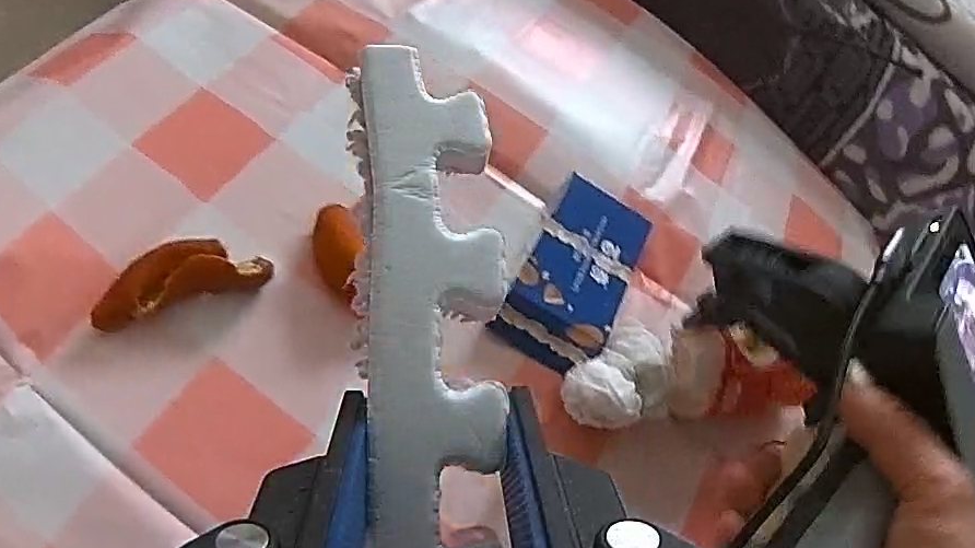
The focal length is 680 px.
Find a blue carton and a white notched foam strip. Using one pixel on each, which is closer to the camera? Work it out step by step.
Blue carton: at (577, 275), depth: about 34.2 cm
White notched foam strip: at (424, 400), depth: about 11.6 cm
Compare the depths: 11.6 < 34.2
Closer to the camera: white notched foam strip
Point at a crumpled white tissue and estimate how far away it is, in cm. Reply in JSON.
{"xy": [605, 384], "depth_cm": 29.4}
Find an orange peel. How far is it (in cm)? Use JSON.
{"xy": [173, 280], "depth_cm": 28.4}
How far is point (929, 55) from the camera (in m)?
0.49
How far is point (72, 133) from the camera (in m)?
0.33
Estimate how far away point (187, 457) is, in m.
0.26
